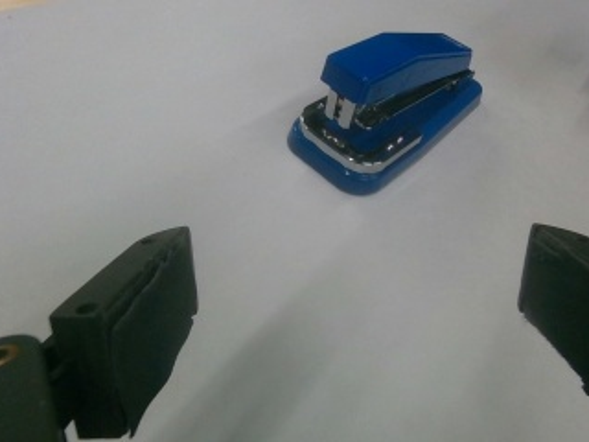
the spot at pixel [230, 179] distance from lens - 19.4 centimetres
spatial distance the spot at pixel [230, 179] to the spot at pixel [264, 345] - 8.3 centimetres
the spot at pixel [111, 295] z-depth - 6.8 centimetres
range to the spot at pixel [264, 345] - 14.7 centimetres
